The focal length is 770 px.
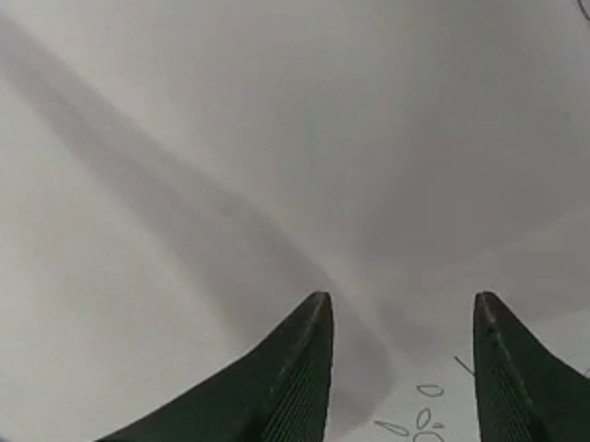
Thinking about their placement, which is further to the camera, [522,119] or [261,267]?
[261,267]

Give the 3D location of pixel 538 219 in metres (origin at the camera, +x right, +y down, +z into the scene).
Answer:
(0.052, 0.000, 0.157)

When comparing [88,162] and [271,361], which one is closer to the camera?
[271,361]

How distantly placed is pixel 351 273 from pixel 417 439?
5.2 cm

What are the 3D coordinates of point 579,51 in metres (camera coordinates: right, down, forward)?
(0.054, -0.032, 0.139)

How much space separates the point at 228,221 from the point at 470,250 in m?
0.053

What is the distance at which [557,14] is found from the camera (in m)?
0.136

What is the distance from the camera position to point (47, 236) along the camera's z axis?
0.183 metres

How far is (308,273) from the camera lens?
0.573 ft

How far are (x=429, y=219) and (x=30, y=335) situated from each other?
0.341ft

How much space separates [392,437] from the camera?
0.195 metres

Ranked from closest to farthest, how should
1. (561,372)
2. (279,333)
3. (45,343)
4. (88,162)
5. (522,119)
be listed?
(561,372), (279,333), (522,119), (88,162), (45,343)

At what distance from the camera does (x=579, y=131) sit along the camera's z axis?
14.6 cm

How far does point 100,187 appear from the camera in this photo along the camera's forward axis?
6.84 inches

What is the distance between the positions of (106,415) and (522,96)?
13.5 centimetres

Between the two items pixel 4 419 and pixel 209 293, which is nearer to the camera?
pixel 209 293

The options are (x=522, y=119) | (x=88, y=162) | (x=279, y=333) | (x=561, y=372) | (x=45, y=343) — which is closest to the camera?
(x=561, y=372)

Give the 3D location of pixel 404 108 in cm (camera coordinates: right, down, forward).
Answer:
(2.2, -2.3, 15.1)

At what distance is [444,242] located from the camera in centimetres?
16.4

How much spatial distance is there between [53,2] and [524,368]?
11.3 centimetres

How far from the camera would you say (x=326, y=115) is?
155mm

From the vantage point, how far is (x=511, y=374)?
0.319 feet
